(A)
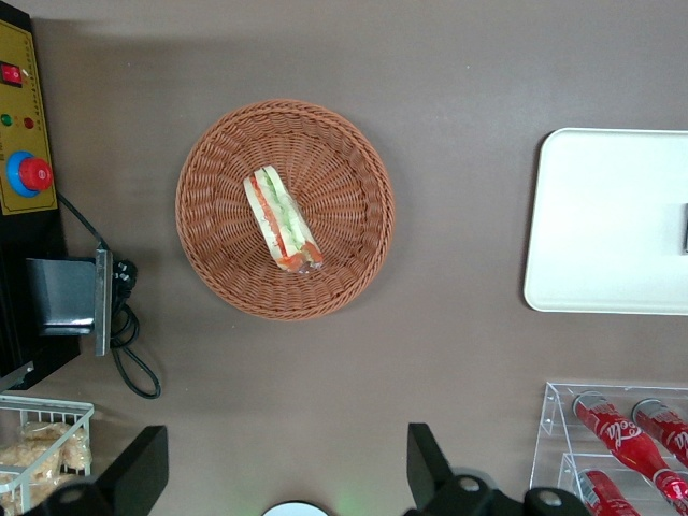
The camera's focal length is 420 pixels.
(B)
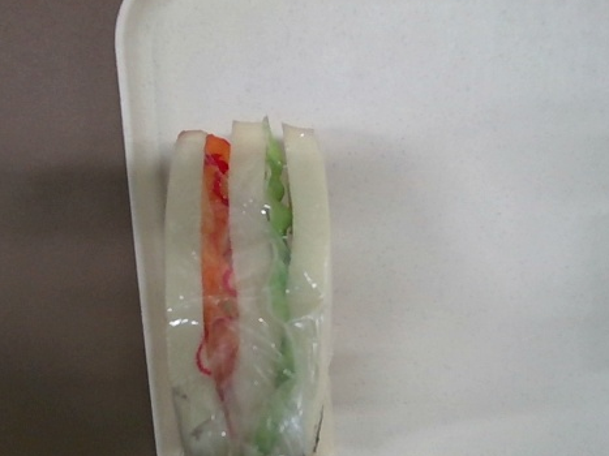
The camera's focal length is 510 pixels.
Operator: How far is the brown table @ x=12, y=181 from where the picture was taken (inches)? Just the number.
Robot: 8.6
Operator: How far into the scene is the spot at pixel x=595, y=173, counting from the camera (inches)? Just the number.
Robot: 8.3
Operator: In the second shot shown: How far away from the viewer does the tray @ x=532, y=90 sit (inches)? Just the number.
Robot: 8.0
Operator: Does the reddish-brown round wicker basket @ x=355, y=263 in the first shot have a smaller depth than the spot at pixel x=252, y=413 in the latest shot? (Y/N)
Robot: N
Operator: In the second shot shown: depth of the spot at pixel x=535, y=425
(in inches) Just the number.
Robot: 9.3
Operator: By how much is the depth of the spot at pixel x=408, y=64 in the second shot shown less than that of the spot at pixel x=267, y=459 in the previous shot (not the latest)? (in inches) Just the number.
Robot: 19.8
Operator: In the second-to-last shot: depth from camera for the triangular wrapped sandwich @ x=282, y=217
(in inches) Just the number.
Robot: 20.1
